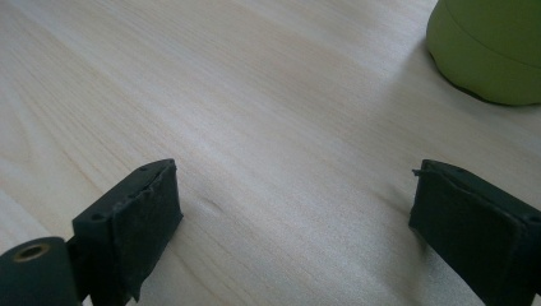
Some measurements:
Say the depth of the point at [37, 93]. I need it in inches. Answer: 5.1 inches
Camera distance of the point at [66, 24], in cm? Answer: 15.2 centimeters
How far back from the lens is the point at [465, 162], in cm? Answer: 11.2 centimeters
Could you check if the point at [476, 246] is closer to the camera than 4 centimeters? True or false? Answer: false
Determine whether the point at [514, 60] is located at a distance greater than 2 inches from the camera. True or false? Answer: true
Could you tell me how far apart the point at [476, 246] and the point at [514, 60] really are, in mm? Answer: 80 millimeters
